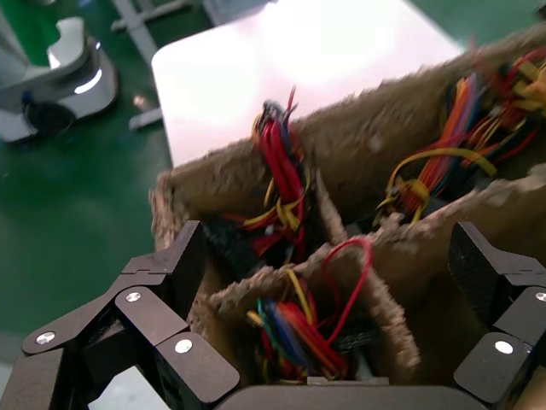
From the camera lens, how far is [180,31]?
89.56 inches

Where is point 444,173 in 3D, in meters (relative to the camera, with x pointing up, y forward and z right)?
(0.023, 0.263, 0.125)

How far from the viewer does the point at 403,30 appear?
0.703 meters

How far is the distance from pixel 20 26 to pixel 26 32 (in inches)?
0.74

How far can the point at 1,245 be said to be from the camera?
1.699m

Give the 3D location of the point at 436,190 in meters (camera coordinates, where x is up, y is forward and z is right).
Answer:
(0.011, 0.271, 0.123)

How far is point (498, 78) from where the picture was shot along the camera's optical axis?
0.261 metres

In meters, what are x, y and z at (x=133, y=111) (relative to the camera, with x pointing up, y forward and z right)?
(0.472, 1.944, -0.700)

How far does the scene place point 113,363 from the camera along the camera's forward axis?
0.324 ft

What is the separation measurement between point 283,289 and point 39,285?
1.596 m

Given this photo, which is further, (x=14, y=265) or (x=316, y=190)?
(x=14, y=265)

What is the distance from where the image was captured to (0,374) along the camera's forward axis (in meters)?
0.638

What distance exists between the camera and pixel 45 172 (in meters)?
1.884

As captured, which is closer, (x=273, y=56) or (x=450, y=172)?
(x=450, y=172)

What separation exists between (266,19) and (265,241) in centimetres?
73.1

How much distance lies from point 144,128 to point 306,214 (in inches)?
68.69

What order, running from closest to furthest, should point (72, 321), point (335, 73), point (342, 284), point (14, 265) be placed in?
1. point (72, 321)
2. point (342, 284)
3. point (335, 73)
4. point (14, 265)

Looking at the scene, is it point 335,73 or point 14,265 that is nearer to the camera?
point 335,73

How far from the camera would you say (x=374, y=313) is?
0.677ft

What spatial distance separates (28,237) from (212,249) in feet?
5.645

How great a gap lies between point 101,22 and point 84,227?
1.702 m

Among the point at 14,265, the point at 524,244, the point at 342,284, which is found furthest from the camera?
the point at 14,265

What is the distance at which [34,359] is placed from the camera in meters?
0.082
